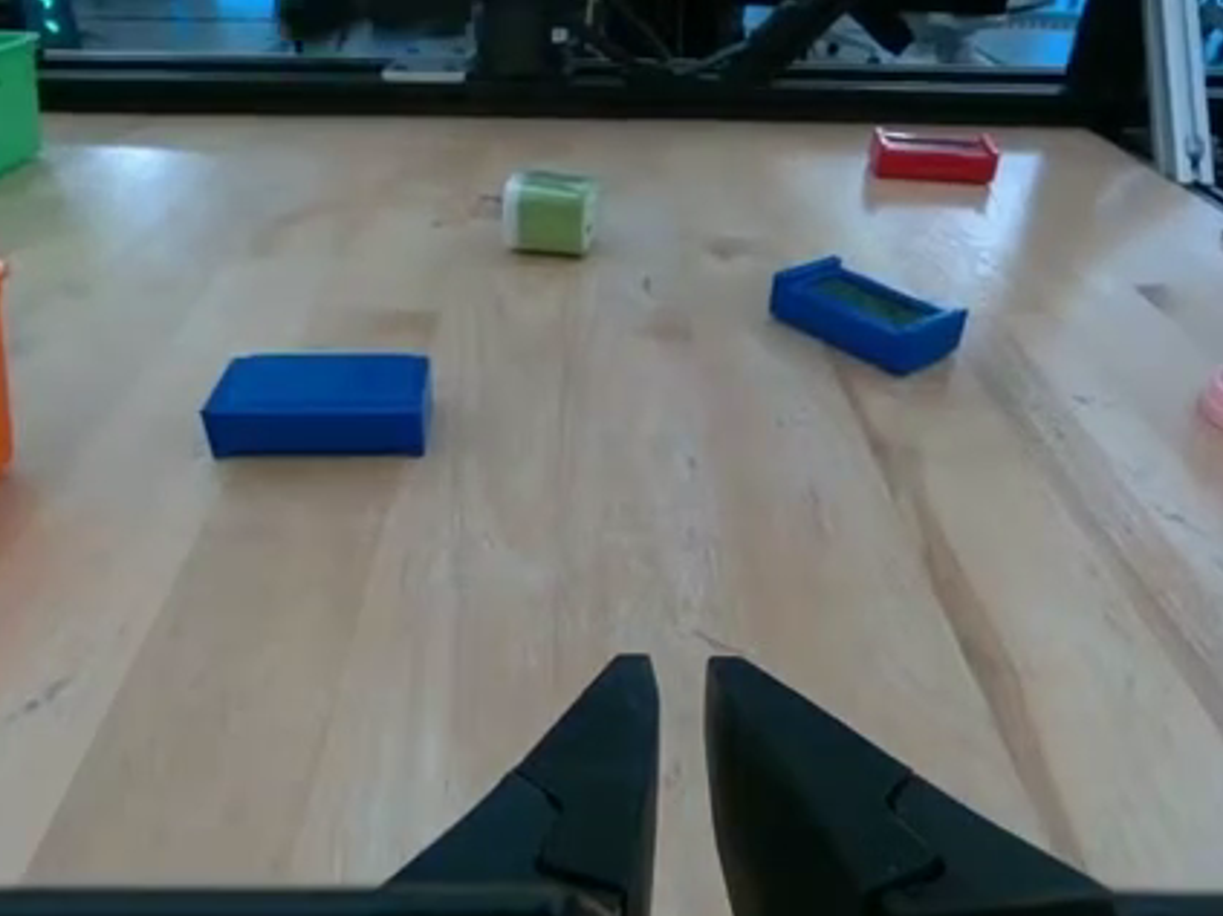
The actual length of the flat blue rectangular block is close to 0.063 m.
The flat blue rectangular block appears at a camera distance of 0.265 m.
